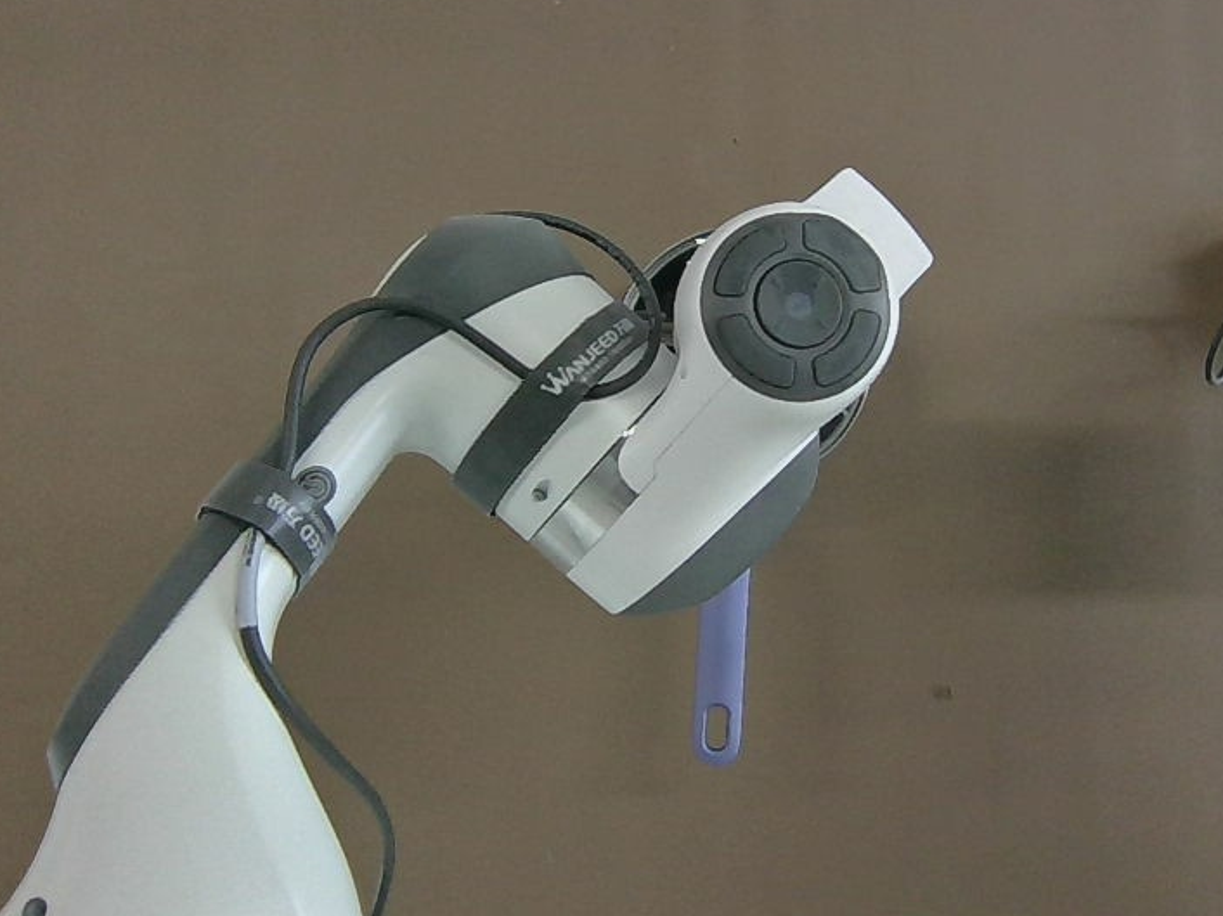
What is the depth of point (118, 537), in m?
0.851
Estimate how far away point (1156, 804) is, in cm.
84.5
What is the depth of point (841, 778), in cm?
84.4
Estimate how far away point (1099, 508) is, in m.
0.866
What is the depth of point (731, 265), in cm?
42.1
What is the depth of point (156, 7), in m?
0.919
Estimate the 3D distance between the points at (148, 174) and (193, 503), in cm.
25.2
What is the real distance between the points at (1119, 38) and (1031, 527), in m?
0.386
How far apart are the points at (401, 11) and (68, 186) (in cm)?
28.0
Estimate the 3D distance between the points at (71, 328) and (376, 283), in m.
0.225
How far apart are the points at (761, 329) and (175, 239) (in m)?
0.640
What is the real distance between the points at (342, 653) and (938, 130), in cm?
58.4
